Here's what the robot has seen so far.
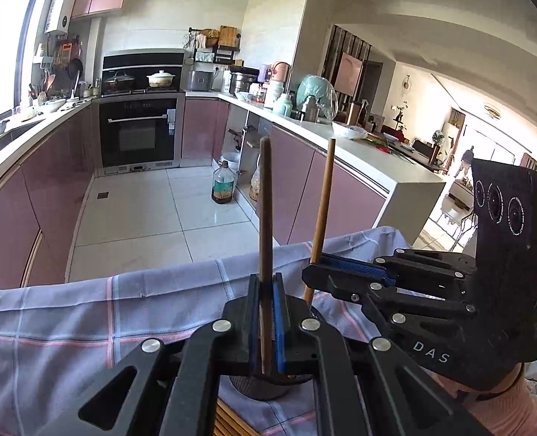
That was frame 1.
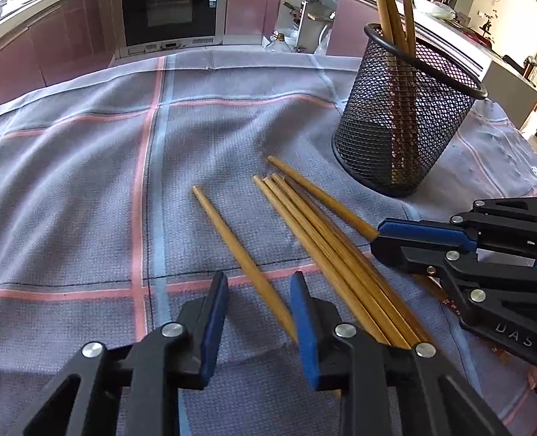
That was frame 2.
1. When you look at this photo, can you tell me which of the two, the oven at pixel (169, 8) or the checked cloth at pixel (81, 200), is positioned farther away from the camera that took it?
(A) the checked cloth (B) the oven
(B) the oven
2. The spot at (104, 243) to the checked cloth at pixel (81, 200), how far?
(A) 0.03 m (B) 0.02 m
(A) 0.03 m
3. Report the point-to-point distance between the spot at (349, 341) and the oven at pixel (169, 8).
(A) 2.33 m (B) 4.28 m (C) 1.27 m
(A) 2.33 m
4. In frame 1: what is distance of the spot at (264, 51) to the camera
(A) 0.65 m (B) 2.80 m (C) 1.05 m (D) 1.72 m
(D) 1.72 m
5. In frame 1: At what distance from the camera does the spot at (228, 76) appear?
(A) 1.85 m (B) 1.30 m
(A) 1.85 m
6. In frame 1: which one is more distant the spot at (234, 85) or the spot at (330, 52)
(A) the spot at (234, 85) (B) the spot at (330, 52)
(B) the spot at (330, 52)
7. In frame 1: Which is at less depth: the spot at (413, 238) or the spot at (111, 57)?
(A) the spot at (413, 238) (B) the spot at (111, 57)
(A) the spot at (413, 238)
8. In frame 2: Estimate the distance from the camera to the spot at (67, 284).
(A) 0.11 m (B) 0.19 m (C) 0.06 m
(A) 0.11 m
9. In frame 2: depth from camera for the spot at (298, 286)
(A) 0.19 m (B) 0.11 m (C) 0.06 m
(B) 0.11 m
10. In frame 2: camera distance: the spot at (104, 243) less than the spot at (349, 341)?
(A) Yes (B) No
(B) No
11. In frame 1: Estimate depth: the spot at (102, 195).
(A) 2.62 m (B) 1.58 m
(B) 1.58 m
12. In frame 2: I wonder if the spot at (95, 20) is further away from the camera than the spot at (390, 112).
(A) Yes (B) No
(A) Yes
